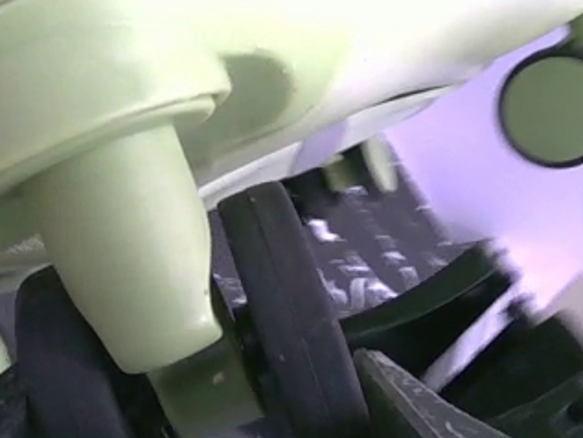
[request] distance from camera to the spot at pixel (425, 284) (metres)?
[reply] 0.251 m.
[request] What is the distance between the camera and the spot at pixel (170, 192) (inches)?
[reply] The camera is 3.8 in from the spot at pixel (170, 192).
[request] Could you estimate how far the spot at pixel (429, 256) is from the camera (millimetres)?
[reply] That's 573 mm.
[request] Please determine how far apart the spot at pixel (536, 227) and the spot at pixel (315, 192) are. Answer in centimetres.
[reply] I get 26.5 cm.
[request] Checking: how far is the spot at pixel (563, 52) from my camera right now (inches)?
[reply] Around 12.3 in.
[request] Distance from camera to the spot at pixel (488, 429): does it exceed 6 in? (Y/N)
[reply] N
